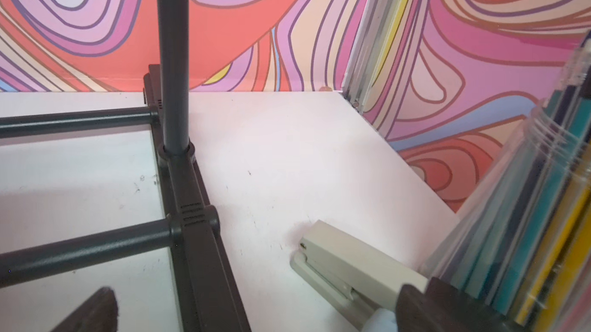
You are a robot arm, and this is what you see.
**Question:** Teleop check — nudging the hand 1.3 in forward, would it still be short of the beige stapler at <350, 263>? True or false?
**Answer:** true

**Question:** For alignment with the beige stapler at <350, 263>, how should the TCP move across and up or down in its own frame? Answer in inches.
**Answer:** The gripper should go 2.4 in to the right and 2.7 in down.

